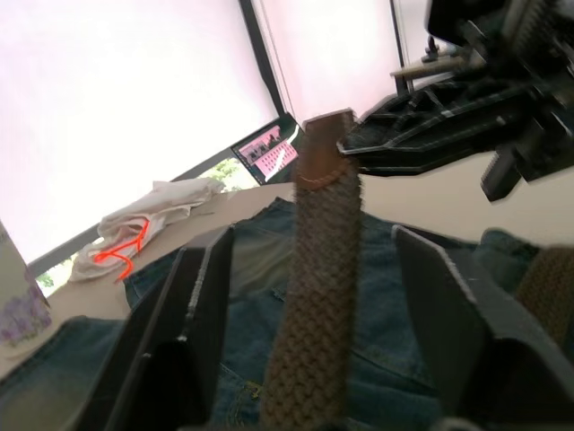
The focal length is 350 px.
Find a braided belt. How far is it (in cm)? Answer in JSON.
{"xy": [314, 314], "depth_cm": 10.8}
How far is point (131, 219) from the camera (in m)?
0.641
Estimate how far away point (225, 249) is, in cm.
9.1
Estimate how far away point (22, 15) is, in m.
0.730
